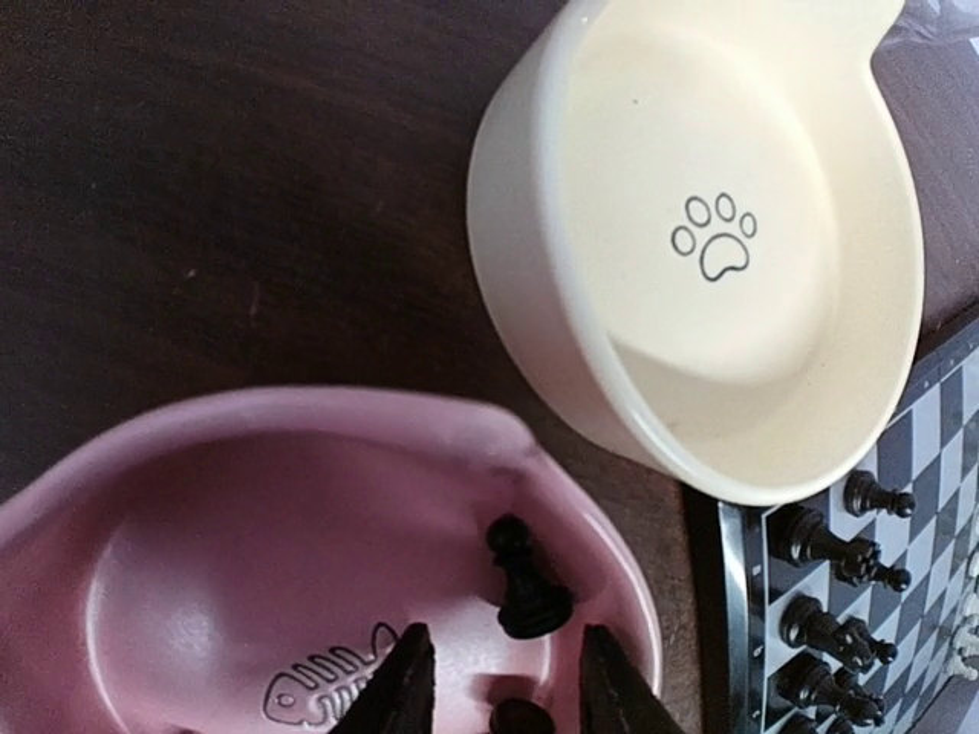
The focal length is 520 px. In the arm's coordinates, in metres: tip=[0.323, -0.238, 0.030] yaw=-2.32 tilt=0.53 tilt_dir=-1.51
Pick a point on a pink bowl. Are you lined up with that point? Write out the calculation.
Pink bowl: at (211, 572)
Spot straight below the gripper: (497, 633)
Error right in the image ≈ -0.056 m
Error up in the image ≈ 0.016 m
Image right, in the arm's axes = (cos(yaw), sin(yaw)) = (cos(-2.32), sin(-2.32)) = (-0.681, -0.732)
Image up, in the arm's axes = (-sin(yaw), cos(yaw)) = (0.732, -0.681)
Move = error right × image right + error up × image up = -0.056 × (-0.681, -0.732) + 0.016 × (0.732, -0.681) = (0.050, 0.030) m
New position = tip + move = (0.323, -0.238) + (0.050, 0.030) = (0.373, -0.208) m
Length of the move = √(0.050² + 0.030²) = 0.058 m
Lined up (within 0.02 m)? 0.058 ≥ 0.02, so no
